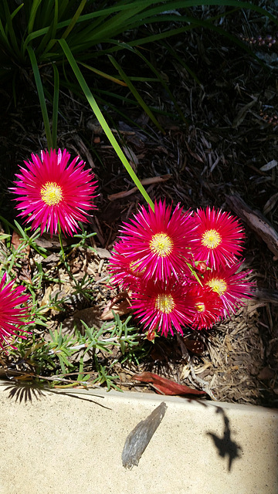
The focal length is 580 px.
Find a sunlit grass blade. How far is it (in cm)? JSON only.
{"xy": [103, 121], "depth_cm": 38.9}
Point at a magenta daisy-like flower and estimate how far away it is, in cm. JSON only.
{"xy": [55, 191], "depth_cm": 38.7}
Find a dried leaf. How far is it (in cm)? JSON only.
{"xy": [165, 384], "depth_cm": 46.7}
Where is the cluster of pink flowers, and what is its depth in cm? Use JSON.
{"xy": [181, 267], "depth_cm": 39.1}
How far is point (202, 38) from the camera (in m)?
0.53
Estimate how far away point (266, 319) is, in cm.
50.7
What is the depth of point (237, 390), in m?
0.48
